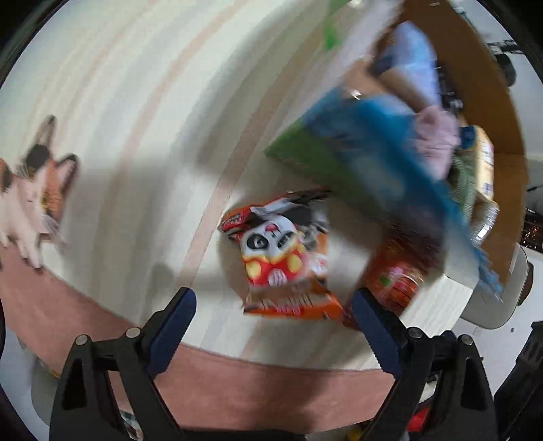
### Estimate depth: the spot at pixel (x=135, y=254). Answer in millimetres. Return JSON.
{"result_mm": 124}

### Depth estimate for the spot at pixel (x=321, y=65), please. Answer in millimetres. Return JSON.
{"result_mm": 125}

### Which one's nearer, the spot at pixel (x=278, y=400) or the spot at pixel (x=239, y=171)? Return JSON.
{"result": "spot at pixel (x=239, y=171)"}

